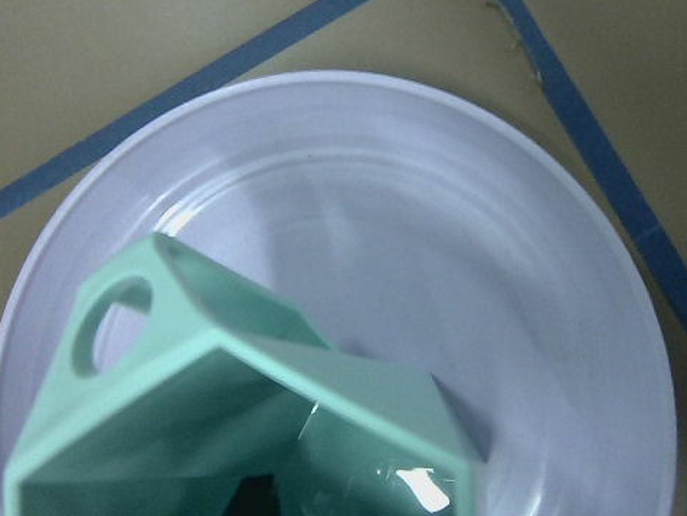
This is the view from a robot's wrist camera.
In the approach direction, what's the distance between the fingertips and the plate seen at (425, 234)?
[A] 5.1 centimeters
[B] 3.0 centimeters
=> [A]
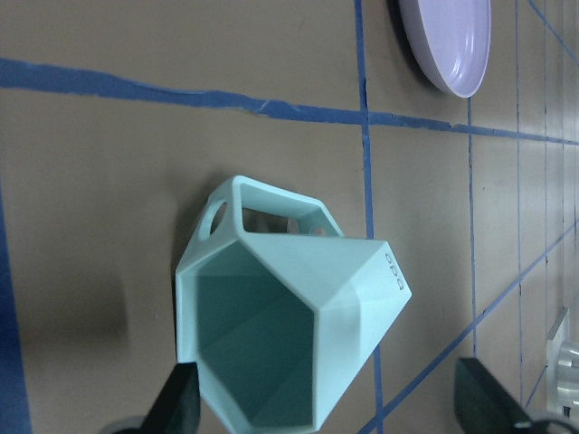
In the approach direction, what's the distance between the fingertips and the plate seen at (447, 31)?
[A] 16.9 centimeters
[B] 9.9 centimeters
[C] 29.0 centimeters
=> [C]
